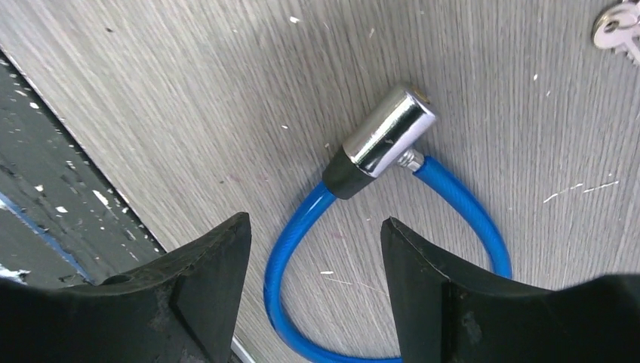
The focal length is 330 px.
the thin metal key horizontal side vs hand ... Right
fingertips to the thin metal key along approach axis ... 54 millimetres
